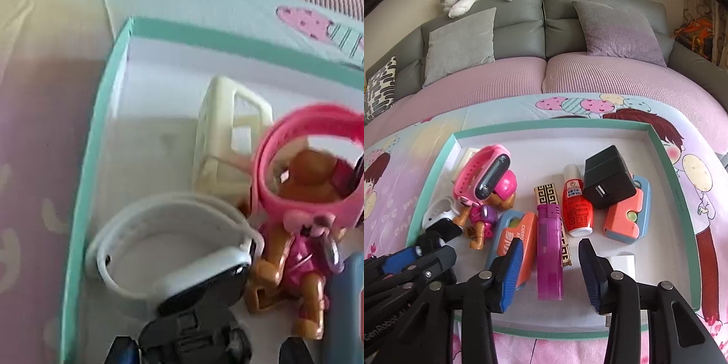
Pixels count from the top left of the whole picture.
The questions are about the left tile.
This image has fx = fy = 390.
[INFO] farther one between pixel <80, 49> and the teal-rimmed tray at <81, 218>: Pixel <80, 49>
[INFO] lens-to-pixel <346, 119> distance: 15.3 cm
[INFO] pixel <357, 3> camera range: 42.5 cm
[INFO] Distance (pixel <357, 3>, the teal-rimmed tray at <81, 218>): 45.6 cm
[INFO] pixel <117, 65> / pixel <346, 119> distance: 11.2 cm
